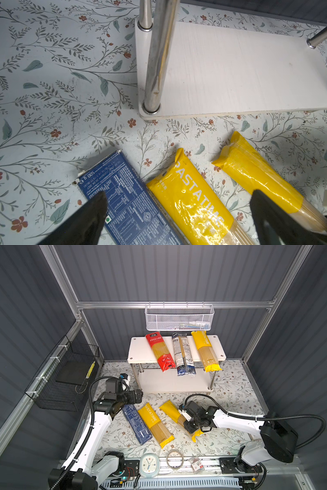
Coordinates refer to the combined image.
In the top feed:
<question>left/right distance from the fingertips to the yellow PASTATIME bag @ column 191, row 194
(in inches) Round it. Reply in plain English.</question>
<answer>The arm's lateral step to align the jaws with the yellow PASTATIME bag @ column 191, row 194 is 1in right.</answer>
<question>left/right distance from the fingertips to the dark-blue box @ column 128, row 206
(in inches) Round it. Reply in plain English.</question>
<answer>The arm's lateral step to align the jaws with the dark-blue box @ column 128, row 206 is 3in left.</answer>
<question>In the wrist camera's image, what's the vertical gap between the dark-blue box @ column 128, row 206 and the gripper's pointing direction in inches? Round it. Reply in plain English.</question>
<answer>Aligning the fingers with the dark-blue box @ column 128, row 206, as seen in the wrist camera, takes a vertical move of 5in down.</answer>
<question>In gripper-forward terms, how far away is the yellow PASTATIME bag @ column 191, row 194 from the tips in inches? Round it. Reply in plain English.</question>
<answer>Moving straight along its axis, the tool tip reaches the level of the yellow PASTATIME bag @ column 191, row 194 after 4in.</answer>
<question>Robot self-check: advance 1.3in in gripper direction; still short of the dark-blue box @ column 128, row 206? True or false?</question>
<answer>True.</answer>
